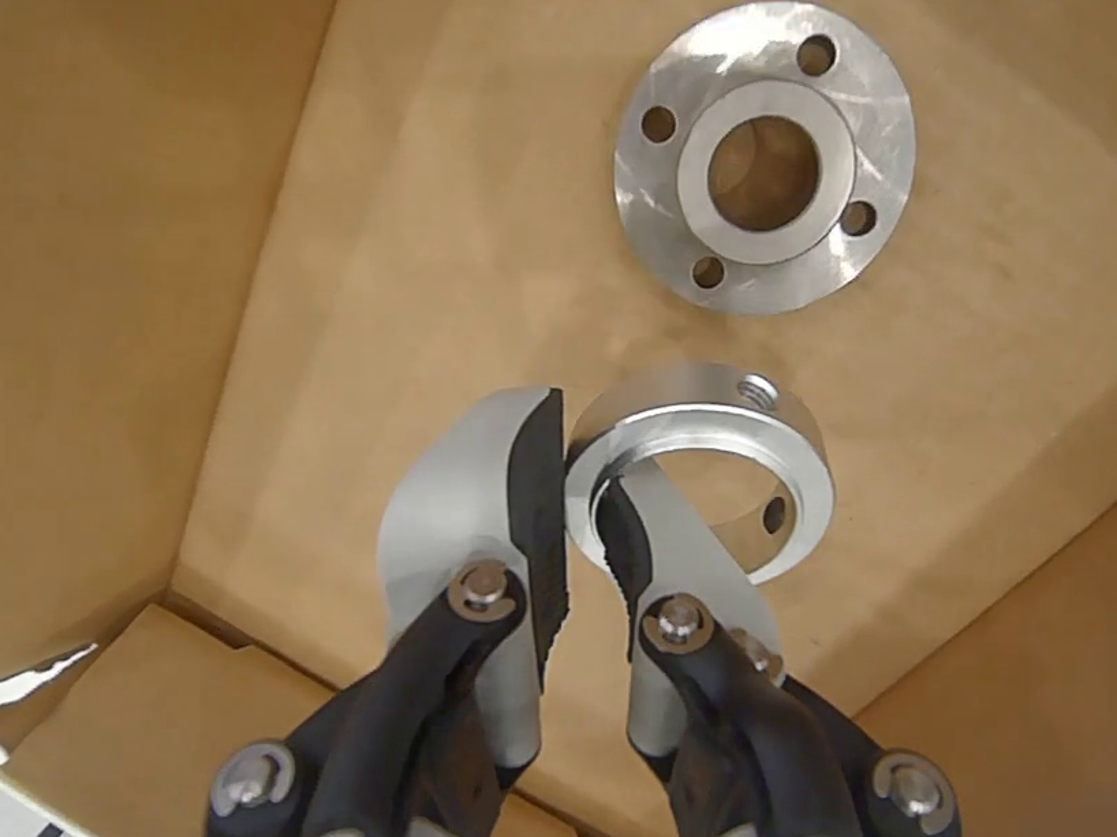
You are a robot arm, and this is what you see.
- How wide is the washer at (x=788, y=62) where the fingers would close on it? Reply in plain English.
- From the image, the width of the washer at (x=788, y=62) is estimated at 0.055 meters.
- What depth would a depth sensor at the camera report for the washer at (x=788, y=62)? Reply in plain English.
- The depth at the washer at (x=788, y=62) is 0.113 meters.
